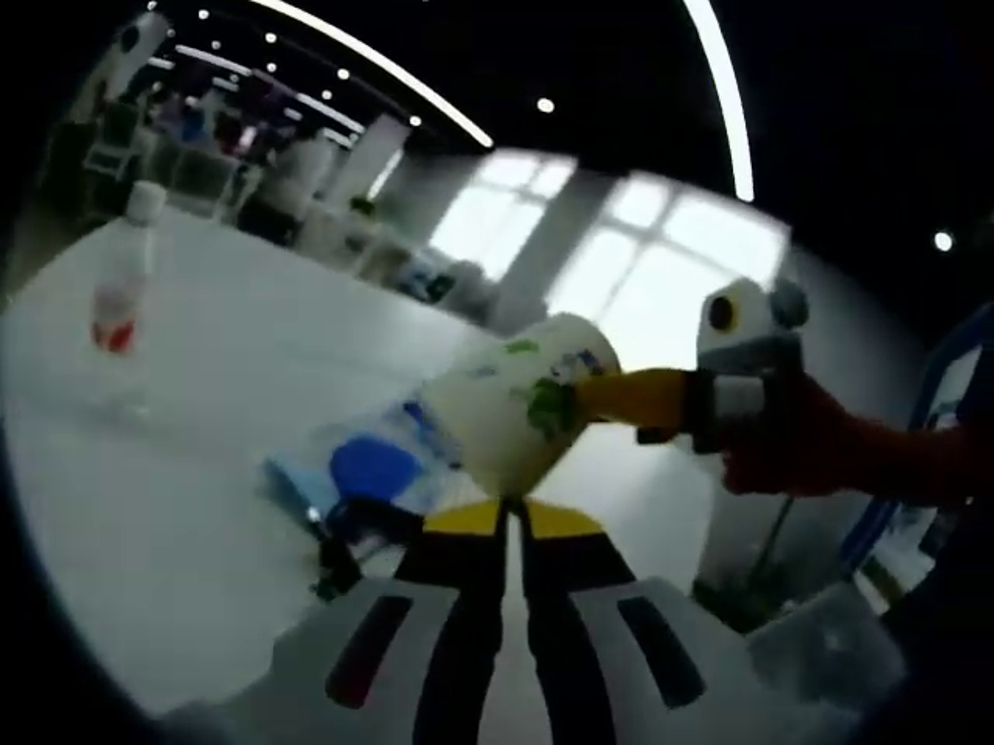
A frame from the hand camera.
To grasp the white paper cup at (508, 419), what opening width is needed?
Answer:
Approx. 0.048 metres.
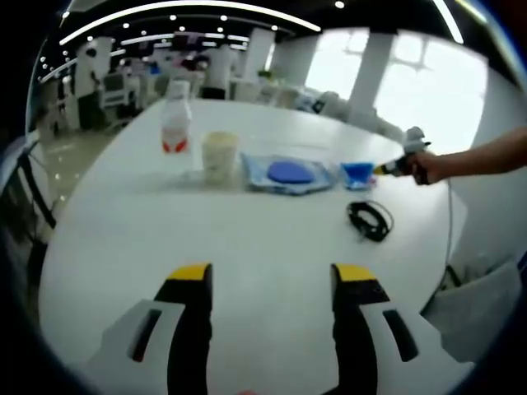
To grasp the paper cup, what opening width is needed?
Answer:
Approx. 0.056 metres.
